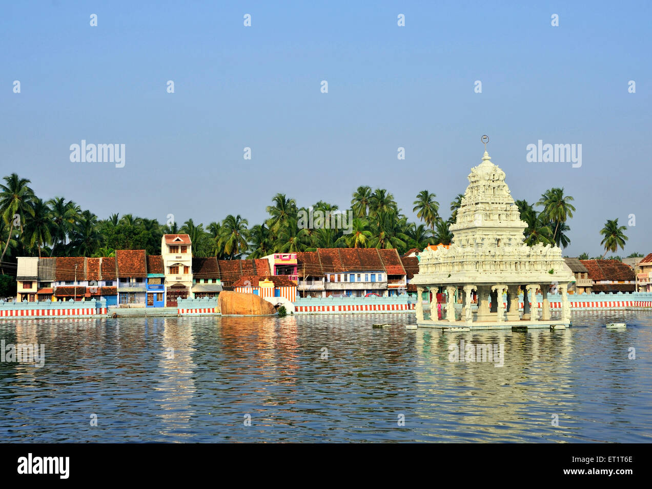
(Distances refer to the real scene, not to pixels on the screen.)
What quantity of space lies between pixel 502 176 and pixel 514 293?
35.1 feet

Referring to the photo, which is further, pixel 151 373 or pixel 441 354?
pixel 441 354

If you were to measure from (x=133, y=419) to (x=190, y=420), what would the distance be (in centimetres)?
184

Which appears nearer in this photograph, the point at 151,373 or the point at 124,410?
the point at 124,410

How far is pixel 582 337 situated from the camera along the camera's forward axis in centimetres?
4971

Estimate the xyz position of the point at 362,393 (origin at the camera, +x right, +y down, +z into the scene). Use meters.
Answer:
(1.32, 5.46, 25.58)

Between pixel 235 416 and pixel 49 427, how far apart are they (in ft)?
17.4

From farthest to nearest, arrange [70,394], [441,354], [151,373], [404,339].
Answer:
[404,339] → [441,354] → [151,373] → [70,394]

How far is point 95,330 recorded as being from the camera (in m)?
63.8

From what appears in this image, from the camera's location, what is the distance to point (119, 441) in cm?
1823

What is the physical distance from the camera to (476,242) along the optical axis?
53017mm

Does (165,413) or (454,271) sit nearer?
(165,413)

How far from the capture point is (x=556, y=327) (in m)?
55.5

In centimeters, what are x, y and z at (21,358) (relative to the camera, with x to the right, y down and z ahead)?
(-1691, 634, 3891)

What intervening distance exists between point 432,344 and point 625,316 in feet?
141

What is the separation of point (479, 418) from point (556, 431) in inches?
99.0

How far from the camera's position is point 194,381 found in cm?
2951

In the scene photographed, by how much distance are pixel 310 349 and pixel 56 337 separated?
2279 centimetres

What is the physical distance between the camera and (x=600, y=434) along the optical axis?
60.3 feet

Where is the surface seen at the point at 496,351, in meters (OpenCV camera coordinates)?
(9.46, 5.94, 38.76)

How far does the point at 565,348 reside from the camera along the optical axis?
1615 inches

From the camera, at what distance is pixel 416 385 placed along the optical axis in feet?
89.8

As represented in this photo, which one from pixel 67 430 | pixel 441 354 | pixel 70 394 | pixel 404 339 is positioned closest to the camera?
pixel 67 430
